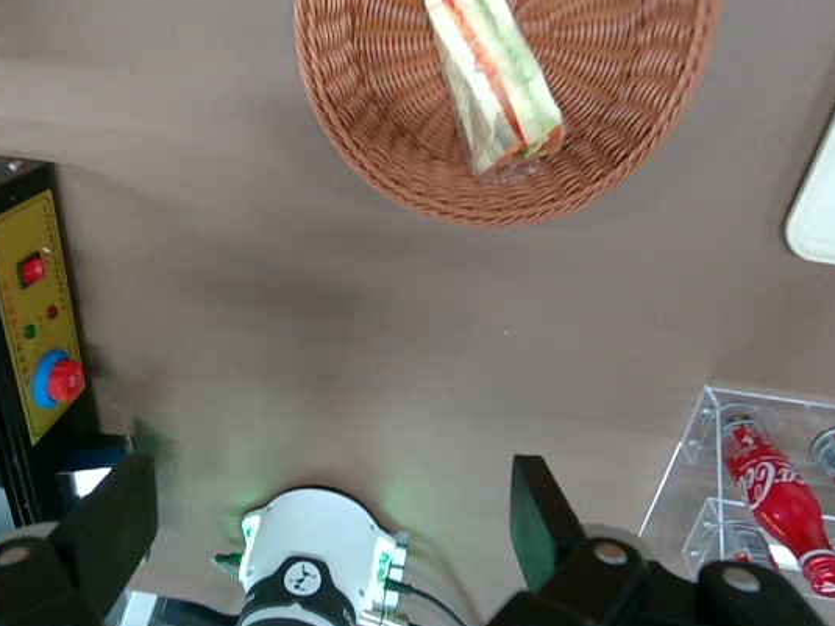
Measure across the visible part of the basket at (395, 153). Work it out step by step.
Physical size ~ 29.1 cm
Edge pixels: (297, 57), (707, 57)
Size in the image = 707 - 297 = 410 px
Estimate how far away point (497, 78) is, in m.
0.403
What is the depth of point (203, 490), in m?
0.733
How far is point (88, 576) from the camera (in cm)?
11.5
